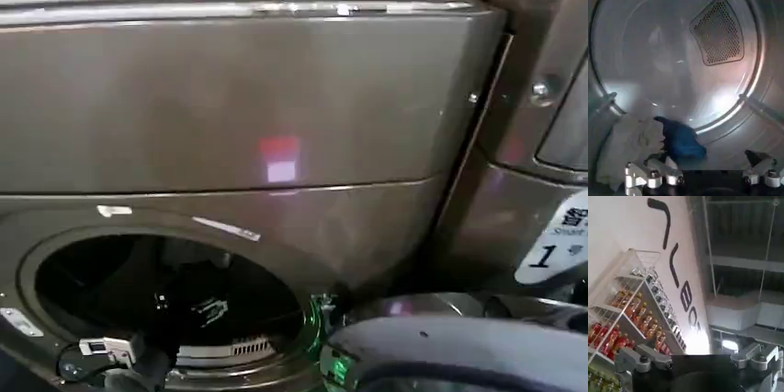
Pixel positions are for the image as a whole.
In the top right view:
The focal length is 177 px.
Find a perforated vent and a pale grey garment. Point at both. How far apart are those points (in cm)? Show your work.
Perforated vent: pixel (718, 31), depth ≈ 5.5 cm
Pale grey garment: pixel (625, 146), depth ≈ 4.2 cm
Difference across the image ≈ 4.1 cm
Depth difference = 5.5 − 4.2 = 1.3 cm
Total distance = √(difference across the image² + depth difference²) = √(4.1² + 1.3²) = 4.3 cm
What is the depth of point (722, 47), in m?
0.06
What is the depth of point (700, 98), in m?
0.06
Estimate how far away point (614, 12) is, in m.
0.05
